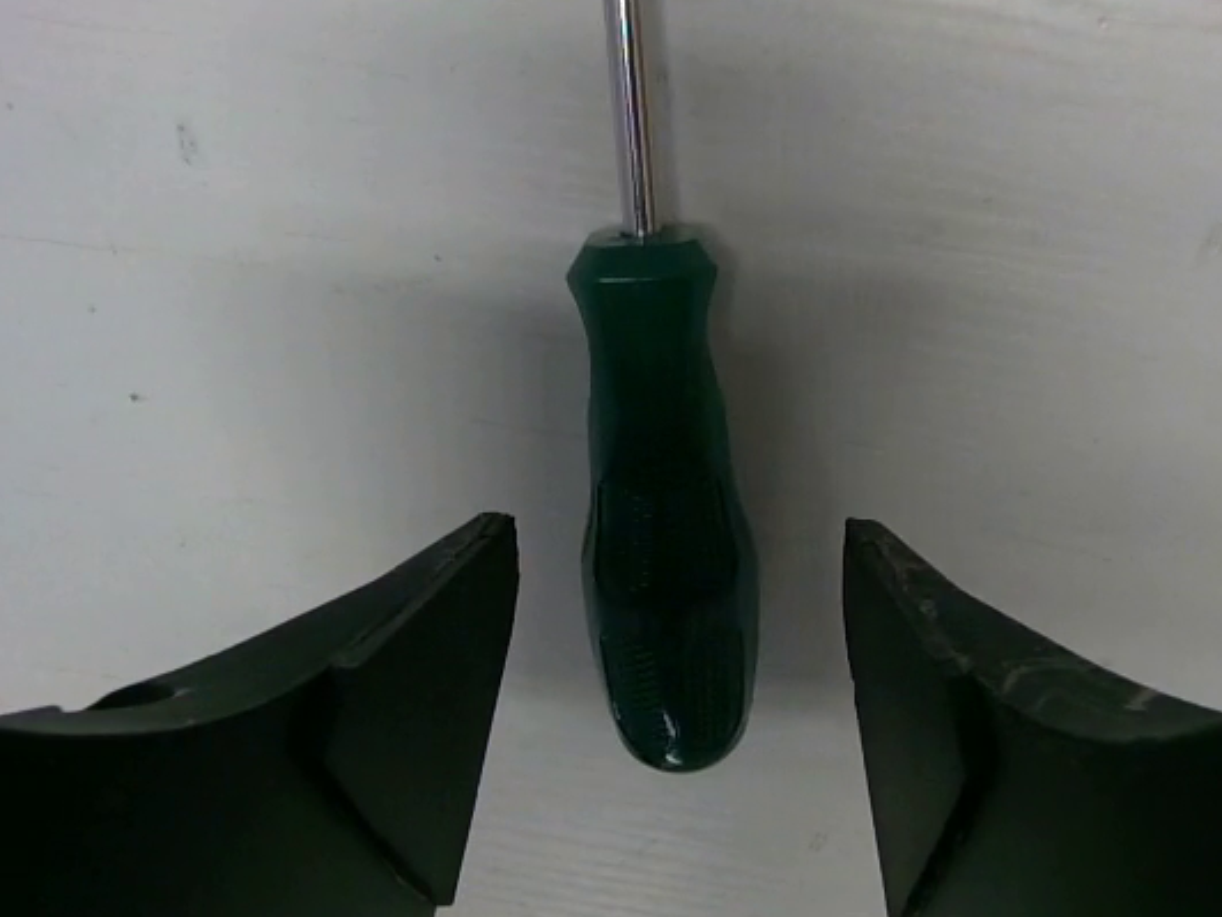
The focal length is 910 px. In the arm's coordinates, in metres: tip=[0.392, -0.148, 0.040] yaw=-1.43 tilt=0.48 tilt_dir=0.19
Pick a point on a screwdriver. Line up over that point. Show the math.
Screwdriver: at (667, 541)
Spot straight below the gripper: (676, 535)
Gap right in the picture ~ -0.001 m
Gap up in the picture ~ 0.001 m
Picture right, in the arm's axes = (cos(yaw), sin(yaw)) = (cos(-1.43), sin(-1.43)) = (0.140, -0.990)
Picture up, in the arm's axes = (-sin(yaw), cos(yaw)) = (0.990, 0.140)
Move = gap right * picture right + gap up * picture up = -0.001 * (0.140, -0.990) + 0.001 * (0.990, 0.140) = (0.001, 0.001) m
Target = tip + move = (0.392, -0.148) + (0.001, 0.001) = (0.393, -0.147) m
Distance to move = sqrt(0.001**2 + 0.001**2) = 0.001 m
Lined up already (within 0.02 m)? 0.001 < 0.02, so yes
